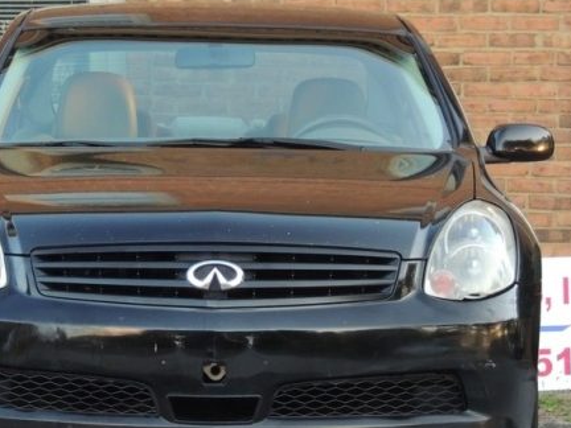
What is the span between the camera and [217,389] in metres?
6.10

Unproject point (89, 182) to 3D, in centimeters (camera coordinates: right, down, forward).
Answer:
(-62, -10, 651)

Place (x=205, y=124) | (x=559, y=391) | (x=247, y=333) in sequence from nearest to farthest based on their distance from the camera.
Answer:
(x=247, y=333), (x=205, y=124), (x=559, y=391)

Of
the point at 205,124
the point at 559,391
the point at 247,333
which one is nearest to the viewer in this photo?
the point at 247,333

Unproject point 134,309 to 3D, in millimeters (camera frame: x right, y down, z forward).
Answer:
(-448, 284, 6109)

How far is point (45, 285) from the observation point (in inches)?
244

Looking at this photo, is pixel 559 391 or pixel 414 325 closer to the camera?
pixel 414 325

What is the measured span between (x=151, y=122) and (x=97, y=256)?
1.23 metres

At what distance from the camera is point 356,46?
784 centimetres

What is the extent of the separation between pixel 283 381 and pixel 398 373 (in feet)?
1.14

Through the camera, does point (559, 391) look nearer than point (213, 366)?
No

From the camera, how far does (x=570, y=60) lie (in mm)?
11986

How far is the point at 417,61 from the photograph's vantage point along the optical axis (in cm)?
778

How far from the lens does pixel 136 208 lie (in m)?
6.31

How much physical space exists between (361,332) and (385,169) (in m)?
0.83

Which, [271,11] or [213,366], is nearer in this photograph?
[213,366]

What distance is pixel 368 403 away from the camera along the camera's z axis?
20.6ft

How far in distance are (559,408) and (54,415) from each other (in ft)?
16.1

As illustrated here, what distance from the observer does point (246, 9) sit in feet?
26.3

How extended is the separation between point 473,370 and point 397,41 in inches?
78.1

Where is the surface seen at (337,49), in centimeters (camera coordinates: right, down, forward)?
(20, -62, 781)

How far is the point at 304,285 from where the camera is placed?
6219 millimetres

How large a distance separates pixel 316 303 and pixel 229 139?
1.16 m
